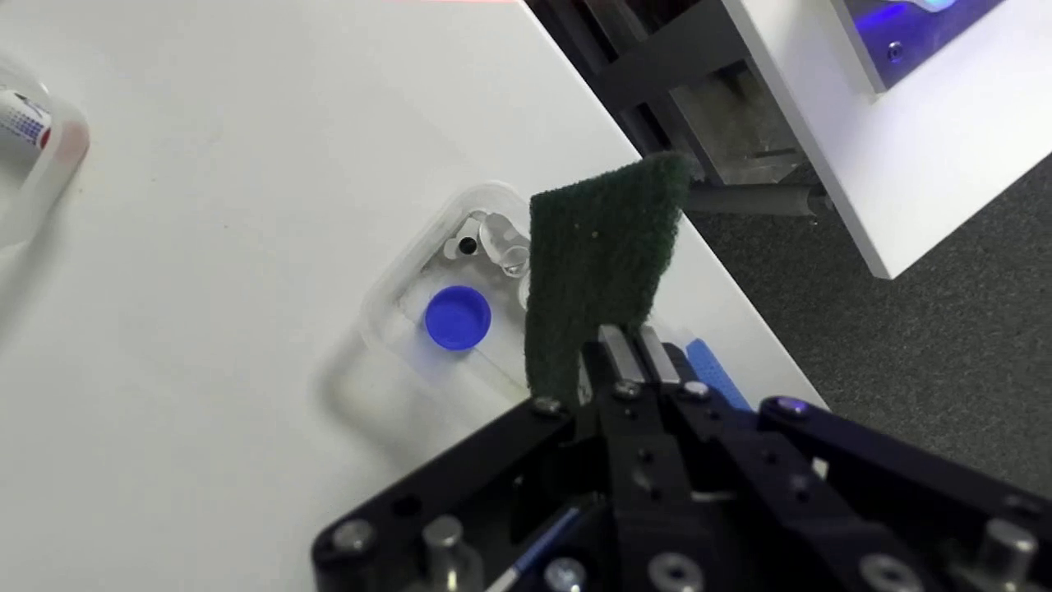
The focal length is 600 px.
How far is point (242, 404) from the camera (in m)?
0.354
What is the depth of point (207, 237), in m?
0.335
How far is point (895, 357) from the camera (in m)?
1.509
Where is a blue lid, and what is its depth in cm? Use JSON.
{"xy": [458, 315], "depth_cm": 35.9}
